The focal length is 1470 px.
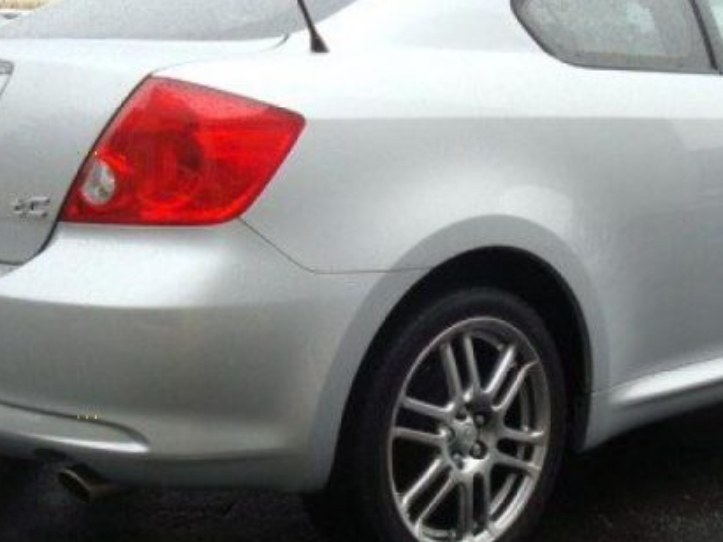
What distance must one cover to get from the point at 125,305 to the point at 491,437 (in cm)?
99

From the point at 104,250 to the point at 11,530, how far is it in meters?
1.15

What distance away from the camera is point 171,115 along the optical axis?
2.95 metres

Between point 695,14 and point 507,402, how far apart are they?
130 cm

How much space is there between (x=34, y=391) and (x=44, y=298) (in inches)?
7.6

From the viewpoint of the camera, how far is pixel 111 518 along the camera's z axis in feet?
12.7

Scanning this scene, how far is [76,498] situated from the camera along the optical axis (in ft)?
13.2

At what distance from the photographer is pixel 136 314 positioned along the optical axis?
112 inches

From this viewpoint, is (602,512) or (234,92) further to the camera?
(602,512)

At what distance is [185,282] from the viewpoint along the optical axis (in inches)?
113

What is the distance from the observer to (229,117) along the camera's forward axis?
9.66ft

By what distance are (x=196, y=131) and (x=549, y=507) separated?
63.1 inches

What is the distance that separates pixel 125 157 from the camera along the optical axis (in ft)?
9.70

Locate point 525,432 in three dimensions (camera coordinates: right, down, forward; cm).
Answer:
(39, 38, 348)

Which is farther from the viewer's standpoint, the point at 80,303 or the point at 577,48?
the point at 577,48

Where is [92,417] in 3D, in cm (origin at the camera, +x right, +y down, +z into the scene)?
(-53, 29, 293)

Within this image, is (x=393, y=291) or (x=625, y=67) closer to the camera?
(x=393, y=291)

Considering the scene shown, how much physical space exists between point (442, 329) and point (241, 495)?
3.50 ft

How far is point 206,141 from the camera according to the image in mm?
2930

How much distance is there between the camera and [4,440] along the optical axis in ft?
9.99

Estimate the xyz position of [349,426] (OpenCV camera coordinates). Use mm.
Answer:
(-26, 331, 3119)
